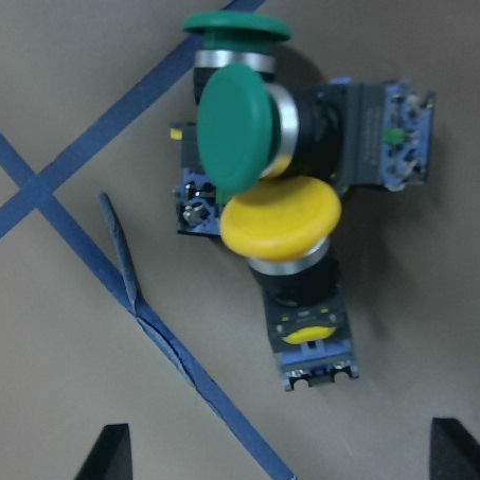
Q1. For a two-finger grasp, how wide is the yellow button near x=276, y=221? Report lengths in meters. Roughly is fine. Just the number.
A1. 0.04

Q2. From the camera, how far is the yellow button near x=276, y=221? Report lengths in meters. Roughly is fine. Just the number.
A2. 0.15

